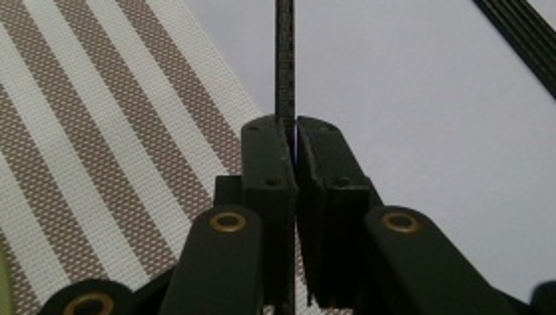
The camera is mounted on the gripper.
Prompt: How much extra distance from the camera does point 48,56 have compared with point 30,286?
Response: 1in

Prompt: How far from the camera would you say point 473,166 is?
Response: 8in

Prompt: From the viewpoint of this shot, is point 240,108 under 20in away?
Response: Yes

Prompt: depth of point 515,192
Response: 8in

Prompt: Estimate how far point 196,32 lies from point 473,166 in the physical scene.
Response: 5in

Prompt: Guess how far point 196,32 is from the lens.
Response: 7in

